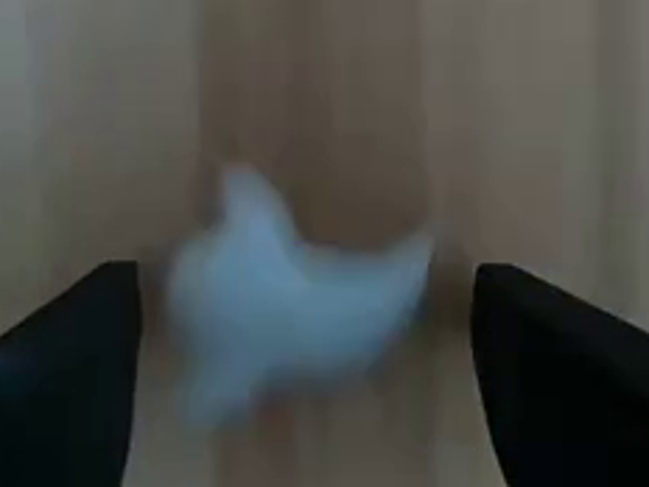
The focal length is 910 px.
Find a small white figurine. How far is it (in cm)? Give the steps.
Position in the image: (295, 309)
Edges: (172, 275), (382, 354)
Span in the image = √((382 - 172)² + (354 - 275)²) = 224 px
Actual span ≈ 2.7 cm
Depth = focal length · actual span / span in the image = 910 · 2.7 / 224 = 11.0 cm
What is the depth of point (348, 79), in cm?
10.5
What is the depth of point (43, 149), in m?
0.10
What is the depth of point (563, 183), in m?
0.11
